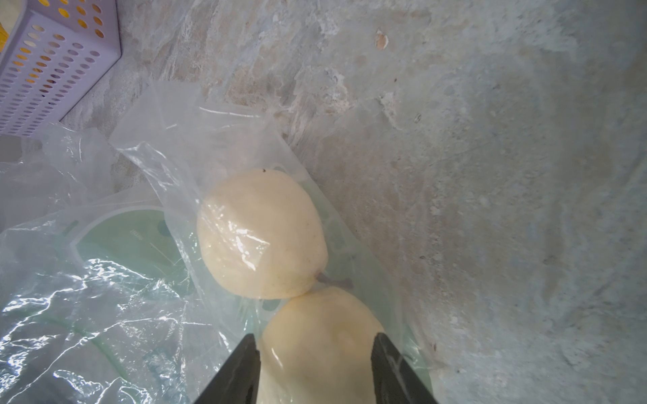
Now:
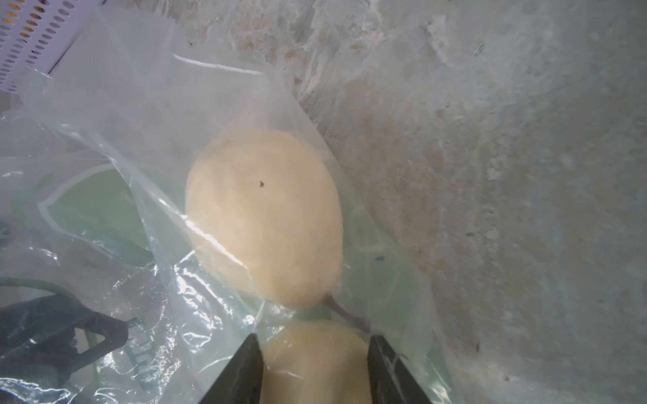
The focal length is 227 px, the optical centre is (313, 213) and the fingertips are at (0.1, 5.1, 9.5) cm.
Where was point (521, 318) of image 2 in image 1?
[464, 322]
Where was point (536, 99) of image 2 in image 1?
[460, 156]
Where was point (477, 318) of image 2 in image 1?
[433, 324]
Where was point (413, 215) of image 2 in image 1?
[380, 243]
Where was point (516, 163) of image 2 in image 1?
[450, 202]
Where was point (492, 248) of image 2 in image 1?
[439, 267]
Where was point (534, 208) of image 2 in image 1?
[465, 236]
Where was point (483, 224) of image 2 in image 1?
[431, 249]
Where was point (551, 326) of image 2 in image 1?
[484, 326]
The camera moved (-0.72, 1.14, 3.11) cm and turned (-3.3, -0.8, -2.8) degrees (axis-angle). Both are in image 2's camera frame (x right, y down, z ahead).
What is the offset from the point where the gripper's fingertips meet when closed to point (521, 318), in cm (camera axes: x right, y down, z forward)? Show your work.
Match in image 1: (464, 322)
Lens distortion: small
With the camera's turn undone = (464, 322) rotated by (3.3, 0.8, 2.8) degrees = (459, 314)
Parallax in x = 459 - 521 = -62 px
Pixels from centre = 459 - 313 = 146 px
Depth = (focal length × move right - pixels from centre × move ahead) / parallax = (227 × (-0.72) - 146 × 3.11) / (-62) = (-163.44 - 454.06) / (-62) = -617.5 / (-62) = 10.0 cm
Right of the camera ≈ 9.2 cm
Down from the camera ≈ 4.3 cm
From the fingertips = (right, down, depth) - fingertips = (9.2, 4.3, 10.0) - (0.1, 5.1, 9.5) = (9.1, -0.8, 0.5) cm
Between the fingers? no
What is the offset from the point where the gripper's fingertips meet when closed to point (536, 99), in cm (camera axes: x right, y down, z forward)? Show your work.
Match in image 1: (460, 156)
Lens distortion: small
With the camera's turn undone = (460, 156) rotated by (3.3, 0.8, 2.8) degrees = (470, 149)
Parallax in x = 470 - 536 = -66 px
Pixels from centre = 470 - 313 = 157 px
Depth = (focal length × move right - pixels from centre × move ahead) / parallax = (227 × (-0.72) - 157 × 3.11) / (-66) = (-163.44 - 488.27) / (-66) = -651.71 / (-66) = 9.9 cm
Right of the camera ≈ 9.7 cm
Down from the camera ≈ -4.6 cm
From the fingertips = (right, down, depth) - fingertips = (9.7, -4.6, 9.9) - (0.1, 5.1, 9.5) = (9.6, -9.7, 0.4) cm
Between the fingers? no
